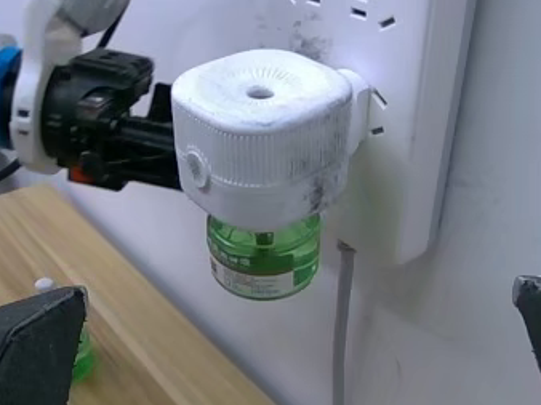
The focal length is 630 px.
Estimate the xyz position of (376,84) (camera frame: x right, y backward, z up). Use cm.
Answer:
(3.8, -22.9, 4.2)

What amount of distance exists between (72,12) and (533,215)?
19.9 cm

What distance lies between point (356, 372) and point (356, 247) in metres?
0.11

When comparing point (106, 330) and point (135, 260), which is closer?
point (106, 330)

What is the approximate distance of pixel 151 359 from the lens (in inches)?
17.04

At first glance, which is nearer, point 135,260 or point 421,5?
point 421,5

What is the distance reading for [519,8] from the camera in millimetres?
213

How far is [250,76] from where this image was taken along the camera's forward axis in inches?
8.34

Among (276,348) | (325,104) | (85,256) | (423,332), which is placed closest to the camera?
(325,104)

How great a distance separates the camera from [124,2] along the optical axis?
0.899 feet

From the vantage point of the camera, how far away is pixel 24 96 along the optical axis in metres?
0.27

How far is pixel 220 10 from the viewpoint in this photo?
0.34 metres

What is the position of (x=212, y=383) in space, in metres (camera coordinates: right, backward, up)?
(-0.040, -0.417, -0.123)

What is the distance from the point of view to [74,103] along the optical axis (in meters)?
0.27

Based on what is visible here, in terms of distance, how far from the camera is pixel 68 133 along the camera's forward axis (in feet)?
0.88

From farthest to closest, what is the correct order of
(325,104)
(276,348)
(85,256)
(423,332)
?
1. (85,256)
2. (276,348)
3. (423,332)
4. (325,104)

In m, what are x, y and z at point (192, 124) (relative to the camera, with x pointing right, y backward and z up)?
(-0.024, -0.194, 0.024)

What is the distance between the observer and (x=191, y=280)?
0.47 m

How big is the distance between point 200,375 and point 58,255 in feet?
0.64

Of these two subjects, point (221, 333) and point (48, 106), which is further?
point (221, 333)

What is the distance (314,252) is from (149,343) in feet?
0.82

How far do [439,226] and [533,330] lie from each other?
16.7 cm

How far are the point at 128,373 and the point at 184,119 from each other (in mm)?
273
